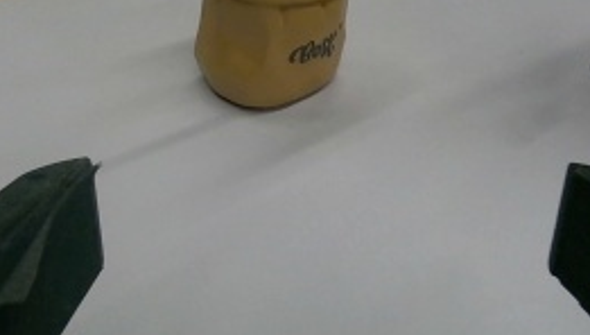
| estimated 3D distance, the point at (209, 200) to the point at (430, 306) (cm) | 9.9 |
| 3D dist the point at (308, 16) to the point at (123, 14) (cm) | 16.9 |
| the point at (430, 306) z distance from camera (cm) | 18.3 |
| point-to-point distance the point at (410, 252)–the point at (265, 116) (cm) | 10.7 |
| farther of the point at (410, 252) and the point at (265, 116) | point at (265, 116) |
